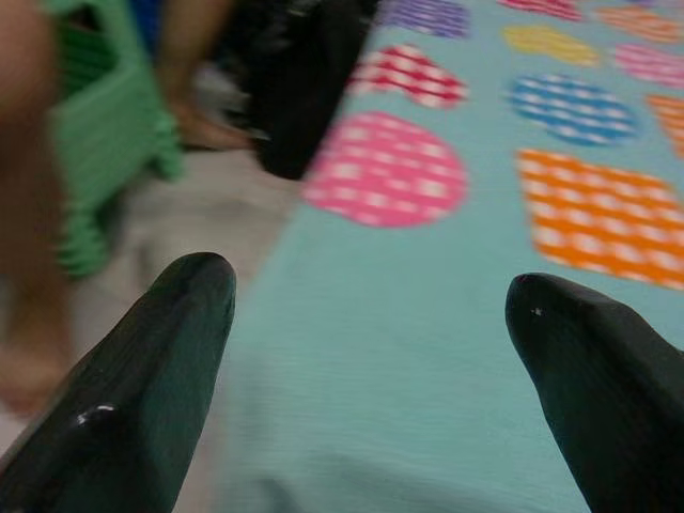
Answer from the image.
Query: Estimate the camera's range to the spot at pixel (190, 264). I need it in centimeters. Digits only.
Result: 9.1
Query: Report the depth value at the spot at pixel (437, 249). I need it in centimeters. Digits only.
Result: 28.1
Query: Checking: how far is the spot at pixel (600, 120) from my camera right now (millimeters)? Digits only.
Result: 444
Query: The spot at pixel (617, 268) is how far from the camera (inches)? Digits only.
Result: 11.6
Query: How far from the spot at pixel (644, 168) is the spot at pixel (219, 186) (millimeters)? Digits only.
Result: 746
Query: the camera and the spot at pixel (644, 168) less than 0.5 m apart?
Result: yes
